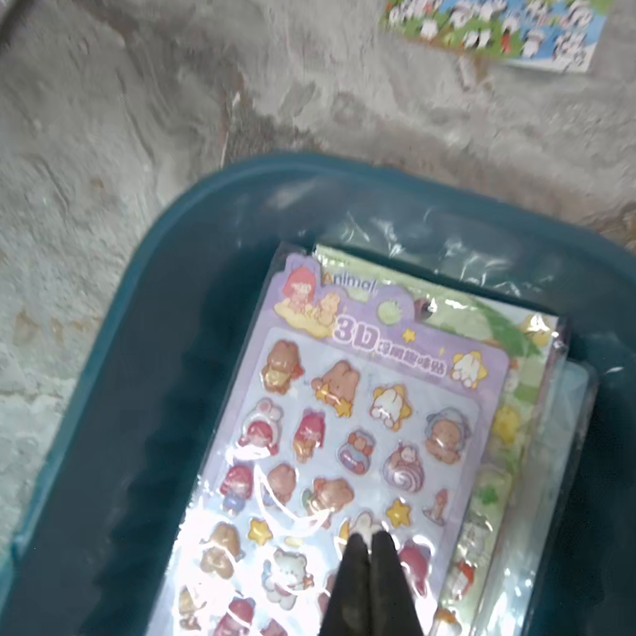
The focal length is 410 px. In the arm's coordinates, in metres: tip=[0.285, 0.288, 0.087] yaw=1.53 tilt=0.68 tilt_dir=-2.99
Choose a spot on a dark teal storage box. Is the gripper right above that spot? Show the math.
Dark teal storage box: at (299, 206)
Spot straight below the gripper: (395, 511)
Offset right in the picture ≈ -0.031 m
Offset up in the picture ≈ 0.095 m
Picture right, in the arm's axes = (cos(yaw), sin(yaw)) = (cos(1.53), sin(1.53)) = (0.041, 0.999)
Picture up, in the arm's axes = (-sin(yaw), cos(yaw)) = (-0.999, 0.041)
Move = offset right * picture right + offset up * picture up = -0.031 * (0.041, 0.999) + 0.095 * (-0.999, 0.041) = (-0.096, -0.027) m
Goal = tip + move = (0.285, 0.288) + (-0.096, -0.027) = (0.189, 0.261) m
Length of the move = sqrt((-0.096)^2 + (-0.027)^2) = 0.100 m
Lined up (within 0.02 m)? 0.100 >= 0.02, so no
